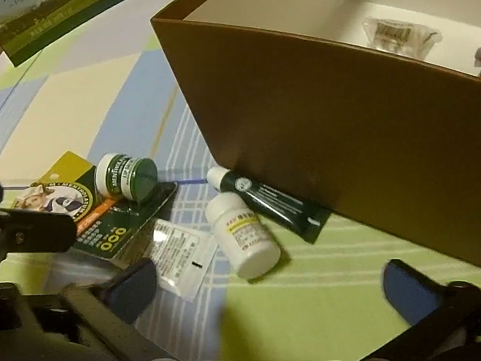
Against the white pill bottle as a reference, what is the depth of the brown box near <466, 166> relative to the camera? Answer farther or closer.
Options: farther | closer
closer
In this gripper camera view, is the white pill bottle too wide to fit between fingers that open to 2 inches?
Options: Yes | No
No
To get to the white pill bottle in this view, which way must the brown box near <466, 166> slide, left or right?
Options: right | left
left
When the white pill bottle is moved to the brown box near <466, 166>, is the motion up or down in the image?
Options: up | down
up
